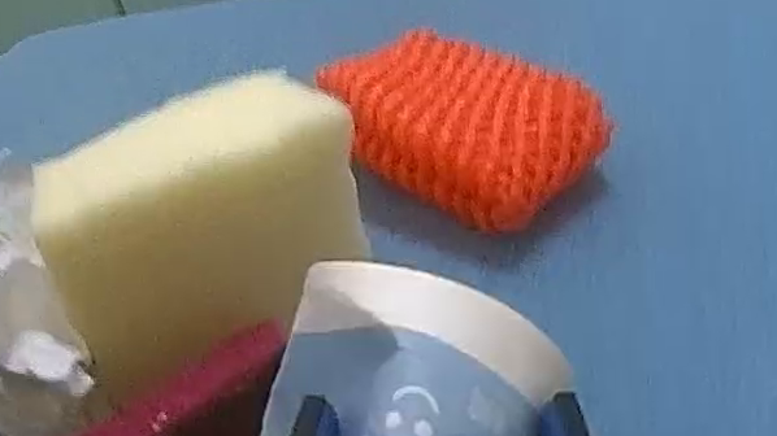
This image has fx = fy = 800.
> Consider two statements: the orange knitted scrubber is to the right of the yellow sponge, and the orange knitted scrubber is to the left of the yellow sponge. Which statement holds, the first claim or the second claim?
the first claim
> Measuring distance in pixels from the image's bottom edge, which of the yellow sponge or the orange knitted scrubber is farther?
the orange knitted scrubber
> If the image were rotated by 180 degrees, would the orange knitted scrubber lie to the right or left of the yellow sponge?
left
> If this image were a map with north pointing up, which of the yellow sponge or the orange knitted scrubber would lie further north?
the orange knitted scrubber
